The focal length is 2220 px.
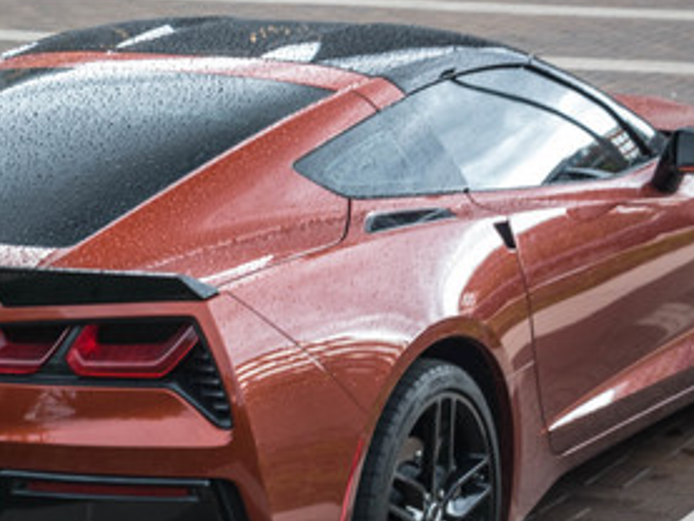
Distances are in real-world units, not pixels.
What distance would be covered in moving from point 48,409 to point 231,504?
44 centimetres

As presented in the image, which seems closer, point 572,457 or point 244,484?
point 244,484

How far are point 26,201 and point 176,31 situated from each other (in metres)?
1.31

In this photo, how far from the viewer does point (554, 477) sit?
238 inches

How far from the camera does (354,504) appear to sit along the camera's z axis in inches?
196

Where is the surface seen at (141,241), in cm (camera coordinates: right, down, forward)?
(-47, -4, 507)

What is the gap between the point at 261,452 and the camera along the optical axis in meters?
4.74

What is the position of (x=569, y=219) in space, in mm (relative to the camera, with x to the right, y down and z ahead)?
(609, -112, 6112)

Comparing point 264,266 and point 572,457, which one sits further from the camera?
point 572,457

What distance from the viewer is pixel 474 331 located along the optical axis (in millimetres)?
5451

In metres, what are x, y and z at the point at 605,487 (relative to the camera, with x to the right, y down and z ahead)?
(0.78, 0.69, 6.73)

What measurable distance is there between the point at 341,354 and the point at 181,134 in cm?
87

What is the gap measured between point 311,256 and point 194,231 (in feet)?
0.93

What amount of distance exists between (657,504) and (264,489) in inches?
83.7

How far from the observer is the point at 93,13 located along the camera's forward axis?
16038 millimetres

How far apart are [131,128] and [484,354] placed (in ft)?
3.46

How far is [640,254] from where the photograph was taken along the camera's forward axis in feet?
21.1

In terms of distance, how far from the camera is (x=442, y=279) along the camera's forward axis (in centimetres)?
542

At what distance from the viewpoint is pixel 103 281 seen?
4743mm

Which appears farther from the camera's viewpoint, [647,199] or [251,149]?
[647,199]

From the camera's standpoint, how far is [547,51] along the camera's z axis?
46.9 feet
